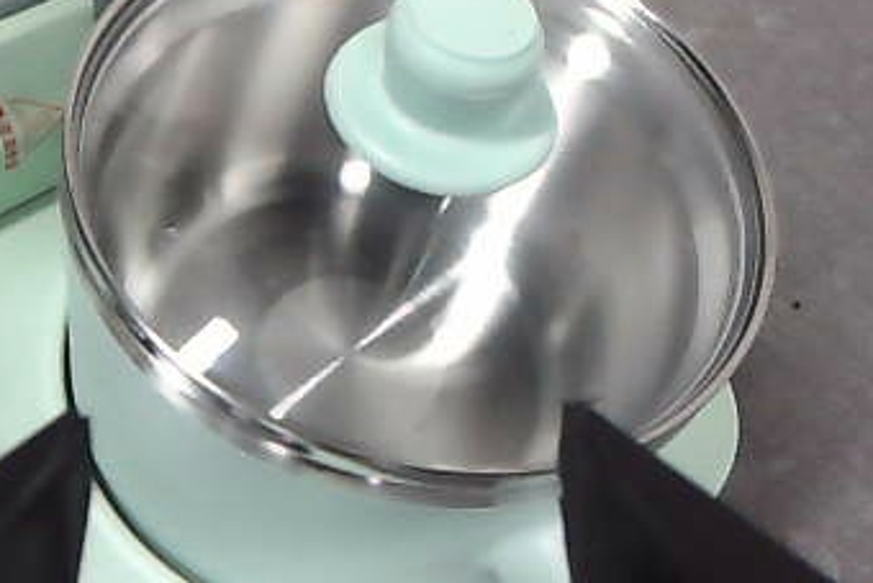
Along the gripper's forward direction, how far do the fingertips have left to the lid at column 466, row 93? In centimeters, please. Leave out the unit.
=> 10.9
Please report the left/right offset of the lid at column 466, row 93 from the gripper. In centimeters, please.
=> 2.7 right
